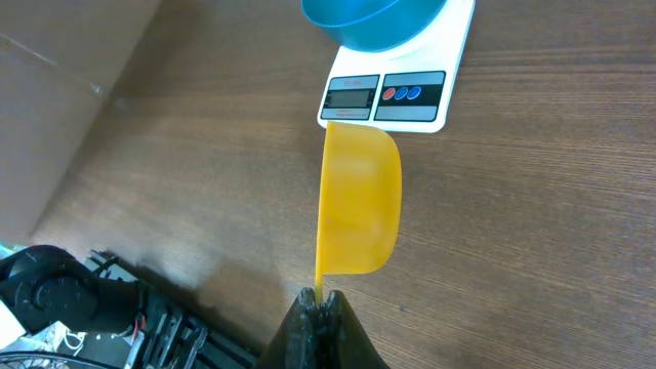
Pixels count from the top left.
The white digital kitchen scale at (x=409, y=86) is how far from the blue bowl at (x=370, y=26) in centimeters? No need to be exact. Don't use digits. Eight centimetres
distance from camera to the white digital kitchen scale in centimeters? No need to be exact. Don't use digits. Thirty-five centimetres
